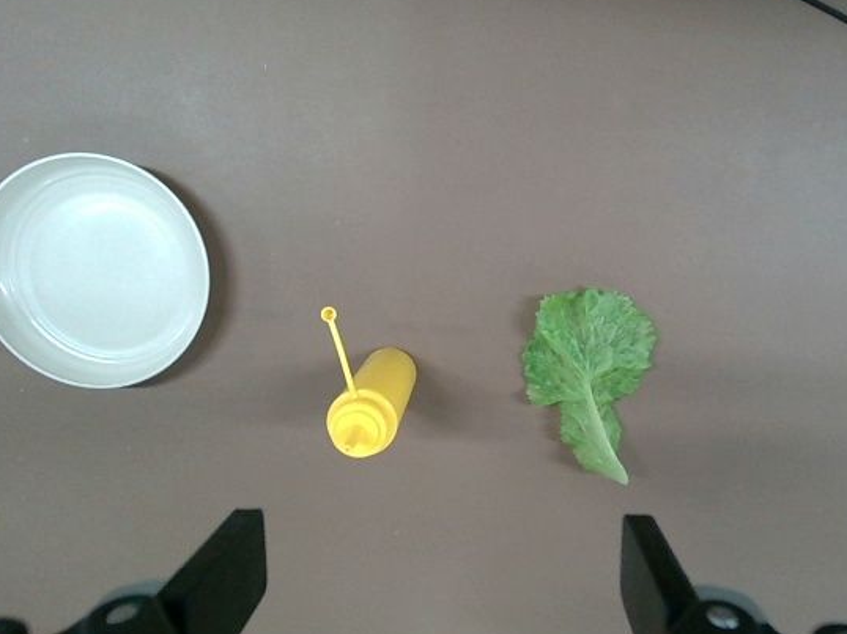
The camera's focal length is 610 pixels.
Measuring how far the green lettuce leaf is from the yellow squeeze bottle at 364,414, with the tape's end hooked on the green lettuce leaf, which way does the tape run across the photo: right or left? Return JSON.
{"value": "left"}
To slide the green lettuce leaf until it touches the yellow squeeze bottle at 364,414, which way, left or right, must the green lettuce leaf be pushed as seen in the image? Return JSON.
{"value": "left"}
